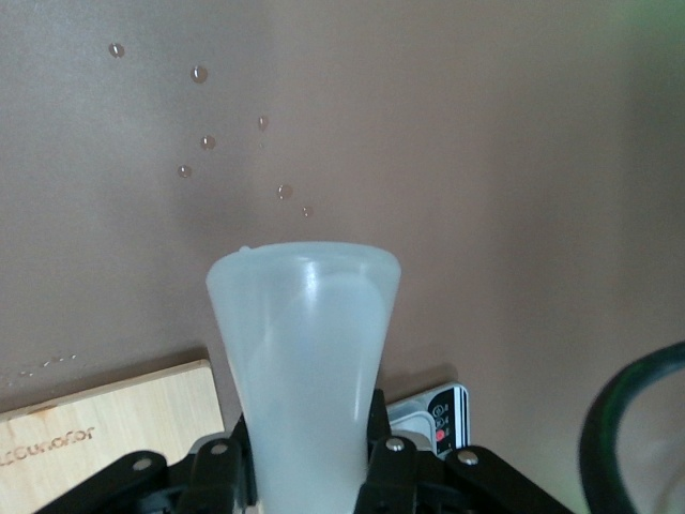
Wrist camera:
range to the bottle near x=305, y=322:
0.122 m
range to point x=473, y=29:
0.363 m
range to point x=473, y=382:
0.456 m
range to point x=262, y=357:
0.124 m
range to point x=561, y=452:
0.550 m
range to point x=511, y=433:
0.500 m
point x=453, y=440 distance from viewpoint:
0.427 m
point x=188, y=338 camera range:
0.324 m
